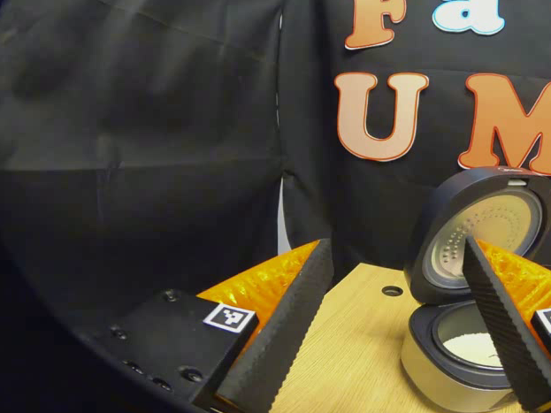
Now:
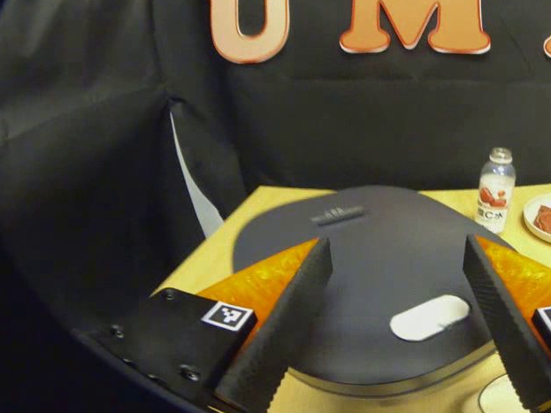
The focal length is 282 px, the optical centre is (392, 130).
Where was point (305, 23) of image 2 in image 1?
[427, 134]
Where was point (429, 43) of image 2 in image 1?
[530, 168]
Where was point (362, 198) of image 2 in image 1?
hidden
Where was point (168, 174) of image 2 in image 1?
[267, 237]
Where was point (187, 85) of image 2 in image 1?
[300, 162]
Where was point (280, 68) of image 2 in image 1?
[400, 171]
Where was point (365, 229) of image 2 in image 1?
hidden
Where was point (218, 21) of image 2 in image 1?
[345, 115]
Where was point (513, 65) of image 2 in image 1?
out of view
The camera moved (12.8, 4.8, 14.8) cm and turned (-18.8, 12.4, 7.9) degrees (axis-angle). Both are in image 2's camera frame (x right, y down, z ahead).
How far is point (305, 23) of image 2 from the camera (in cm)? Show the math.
Match in image 1: (427, 134)
Lens distortion: too large to triangulate
Depth ~ 60.8 cm
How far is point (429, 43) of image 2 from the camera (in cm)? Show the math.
Match in image 1: (530, 168)
Lens distortion: too large to triangulate
Depth ~ 60.7 cm
